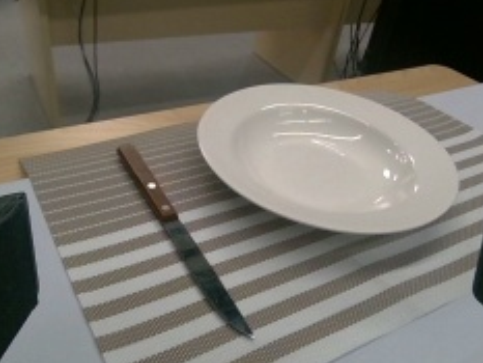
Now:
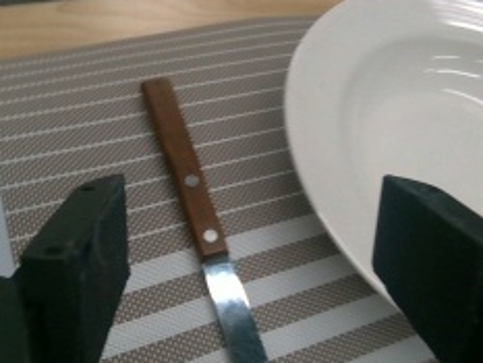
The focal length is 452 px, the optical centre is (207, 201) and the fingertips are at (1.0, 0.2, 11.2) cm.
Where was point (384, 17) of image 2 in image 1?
[245, 103]
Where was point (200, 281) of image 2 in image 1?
[164, 233]
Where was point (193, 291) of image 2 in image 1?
[160, 238]
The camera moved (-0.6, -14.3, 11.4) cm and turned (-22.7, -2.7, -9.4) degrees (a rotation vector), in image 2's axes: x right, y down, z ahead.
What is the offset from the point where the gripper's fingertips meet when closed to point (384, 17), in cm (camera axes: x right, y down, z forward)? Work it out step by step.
Same point in image 1: (245, 103)
Lens distortion: small
Corrected for the turn = (245, 103) rotated by (22.7, 2.7, 9.4) degrees = (311, -103)
Parallax in y = -103 - 17 = -120 px
Pixels from centre = -103 - 201 = -304 px
Depth = (focal length * move down - pixels from centre * move ahead) / parallax = (452 * (-14.3) - (-304) * 11.4) / (-120) = (-6463.6 - (-3465.6)) / (-120) = -2998 / (-120) = 25.0 cm
Right of the camera = (x - centre x) * depth / focal length = (384 - 207) * 25.0 / 452 = 9.8 cm
Down from the camera = (y - centre y) * depth / focal length = (17 - 201) * 25.0 / 452 = -10.2 cm
Offset = (right, down, depth) - fingertips = (9.8, -10.2, 25.0) - (1.0, 0.2, 11.2) = (8.8, -10.4, 13.8) cm
If I closed now, would that point be between the fingertips? no
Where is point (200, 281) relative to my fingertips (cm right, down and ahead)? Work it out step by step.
Same point in image 1: (164, 233)
Lens distortion: small
Corrected for the turn = (164, 233) rotated by (22.7, 2.7, 9.4) degrees = (194, 43)
Parallax in y = 43 - 281 = -238 px
Pixels from centre = 43 - 201 = -158 px
Depth = (focal length * move down - pixels from centre * move ahead) / parallax = (452 * (-14.3) - (-158) * 11.4) / (-238) = (-6463.6 - (-1801.2)) / (-238) = -4662.4 / (-238) = 19.6 cm
Right of the camera = (x - centre x) * depth / focal length = (200 - 207) * 19.6 / 452 = -0.3 cm
Down from the camera = (y - centre y) * depth / focal length = (281 - 201) * 19.6 / 452 = 3.5 cm
Offset = (right, down, depth) - fingertips = (-0.3, 3.5, 19.6) - (1.0, 0.2, 11.2) = (-1.3, 3.3, 8.4) cm
If I closed now, would that point be between the fingertips? no
